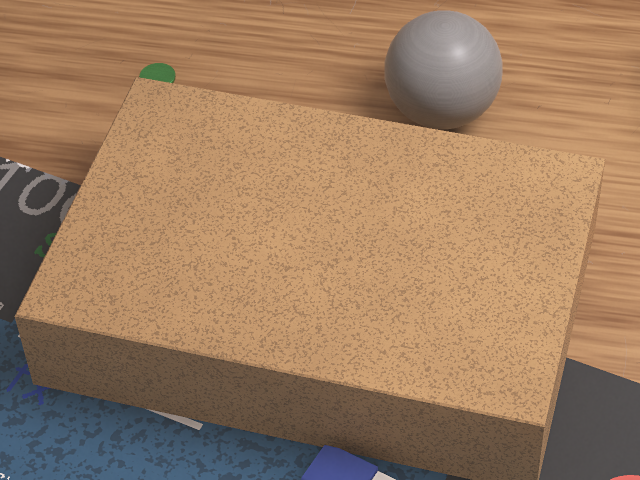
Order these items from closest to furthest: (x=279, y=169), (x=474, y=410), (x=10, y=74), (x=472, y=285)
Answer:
(x=474, y=410)
(x=472, y=285)
(x=279, y=169)
(x=10, y=74)

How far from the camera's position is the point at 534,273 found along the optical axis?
0.674 m

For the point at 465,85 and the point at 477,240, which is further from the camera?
the point at 465,85

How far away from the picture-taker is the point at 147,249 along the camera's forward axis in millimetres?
689

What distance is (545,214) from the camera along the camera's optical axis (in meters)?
0.695

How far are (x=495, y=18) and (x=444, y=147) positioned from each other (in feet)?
0.501

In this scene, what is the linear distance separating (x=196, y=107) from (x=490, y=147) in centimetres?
13.5

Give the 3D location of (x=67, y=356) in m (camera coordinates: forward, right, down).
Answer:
(0.680, -0.105, 0.048)

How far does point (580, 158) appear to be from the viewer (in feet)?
2.350

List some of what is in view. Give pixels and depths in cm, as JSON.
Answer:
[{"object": "ball", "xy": [443, 69], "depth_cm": 75.7}]

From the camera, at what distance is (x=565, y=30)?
0.844 m

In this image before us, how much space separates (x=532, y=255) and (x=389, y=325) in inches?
2.76

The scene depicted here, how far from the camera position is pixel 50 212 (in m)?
0.770

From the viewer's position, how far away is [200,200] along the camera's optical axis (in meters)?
0.706

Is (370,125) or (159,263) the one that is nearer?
(159,263)

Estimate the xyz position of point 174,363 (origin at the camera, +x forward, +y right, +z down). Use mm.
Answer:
(662, -59, 50)

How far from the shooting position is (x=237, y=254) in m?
0.686

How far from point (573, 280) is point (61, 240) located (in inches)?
8.48
